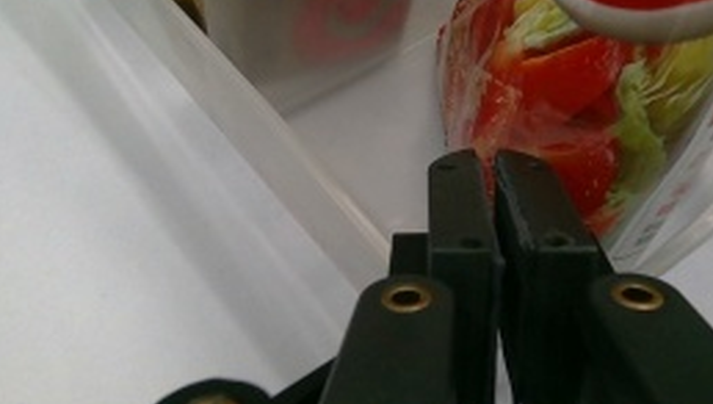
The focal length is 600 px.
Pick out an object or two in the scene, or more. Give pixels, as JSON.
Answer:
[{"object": "clear plastic bin", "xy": [308, 200]}]

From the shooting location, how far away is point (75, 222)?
179mm

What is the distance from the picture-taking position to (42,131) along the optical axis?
19.6 cm

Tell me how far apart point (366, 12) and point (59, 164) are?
0.334 ft

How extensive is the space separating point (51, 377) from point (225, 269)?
0.05 m

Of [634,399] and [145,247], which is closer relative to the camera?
[634,399]

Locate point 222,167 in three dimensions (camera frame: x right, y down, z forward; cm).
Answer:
(-4.0, -1.1, 19.1)

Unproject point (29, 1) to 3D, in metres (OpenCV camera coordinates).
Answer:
(-0.117, -0.073, 0.228)

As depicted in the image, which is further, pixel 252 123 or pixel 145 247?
pixel 145 247

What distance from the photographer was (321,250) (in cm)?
17.4

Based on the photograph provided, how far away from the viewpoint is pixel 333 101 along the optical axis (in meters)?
0.20

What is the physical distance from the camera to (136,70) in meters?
0.21

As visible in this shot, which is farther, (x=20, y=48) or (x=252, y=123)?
(x=20, y=48)

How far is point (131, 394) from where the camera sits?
0.15 metres

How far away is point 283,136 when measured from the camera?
0.13 metres

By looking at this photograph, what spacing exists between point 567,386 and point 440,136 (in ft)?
0.42

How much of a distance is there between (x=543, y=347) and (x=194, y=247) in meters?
0.12

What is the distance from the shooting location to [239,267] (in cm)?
17.2
